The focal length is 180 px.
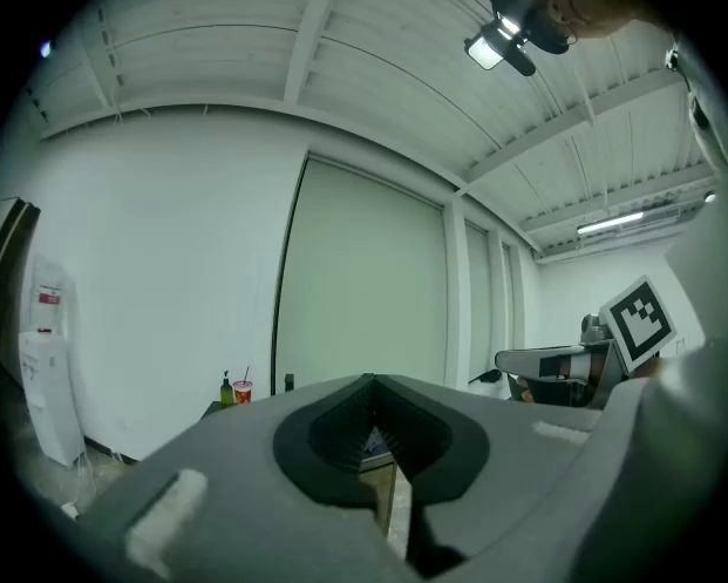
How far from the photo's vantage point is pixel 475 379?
5.809 feet

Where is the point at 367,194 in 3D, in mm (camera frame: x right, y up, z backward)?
(26, 828, -1385)

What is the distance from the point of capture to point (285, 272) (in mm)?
1050

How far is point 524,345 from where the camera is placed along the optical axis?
2.083m

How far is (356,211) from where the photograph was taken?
132.1cm

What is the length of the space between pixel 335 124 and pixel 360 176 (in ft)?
1.546

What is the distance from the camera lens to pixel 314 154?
3.896 ft

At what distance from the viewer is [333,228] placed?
4.011 ft

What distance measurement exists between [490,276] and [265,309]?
8.543 ft

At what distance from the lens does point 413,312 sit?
4.702ft

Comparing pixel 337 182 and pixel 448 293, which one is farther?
pixel 448 293

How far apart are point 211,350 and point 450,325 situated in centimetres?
181.6

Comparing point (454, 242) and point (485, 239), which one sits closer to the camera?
point (454, 242)

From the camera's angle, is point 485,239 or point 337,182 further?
point 485,239

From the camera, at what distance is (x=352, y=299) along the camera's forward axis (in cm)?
121.9

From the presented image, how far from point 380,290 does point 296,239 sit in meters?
0.697

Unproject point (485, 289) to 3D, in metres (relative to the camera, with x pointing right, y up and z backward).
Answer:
(1.589, 0.026, -2.026)

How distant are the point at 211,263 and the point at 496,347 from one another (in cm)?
291.6

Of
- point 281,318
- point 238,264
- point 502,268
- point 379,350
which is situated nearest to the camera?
point 238,264

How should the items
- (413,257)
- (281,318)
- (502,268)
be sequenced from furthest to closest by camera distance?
(502,268)
(413,257)
(281,318)

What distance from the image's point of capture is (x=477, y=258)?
201.1 cm

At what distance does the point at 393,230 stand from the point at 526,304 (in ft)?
8.565

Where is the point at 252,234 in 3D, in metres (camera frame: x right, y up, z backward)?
(-0.624, 0.319, -0.873)
